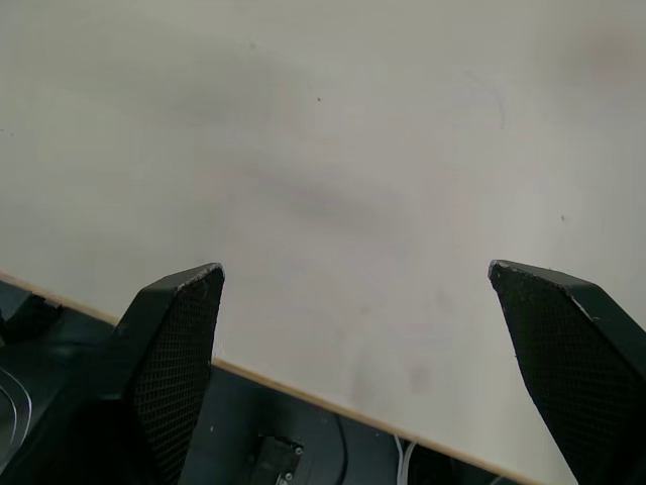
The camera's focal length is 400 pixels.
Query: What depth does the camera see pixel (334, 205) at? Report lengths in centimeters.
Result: 19.6 cm.
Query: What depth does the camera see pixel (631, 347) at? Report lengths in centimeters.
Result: 6.0 cm.
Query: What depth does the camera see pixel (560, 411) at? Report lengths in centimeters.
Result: 7.4 cm.
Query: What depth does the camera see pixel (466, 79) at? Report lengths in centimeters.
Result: 23.6 cm.
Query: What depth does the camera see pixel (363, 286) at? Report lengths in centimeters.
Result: 18.4 cm.
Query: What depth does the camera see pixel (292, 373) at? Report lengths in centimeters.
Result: 16.9 cm.
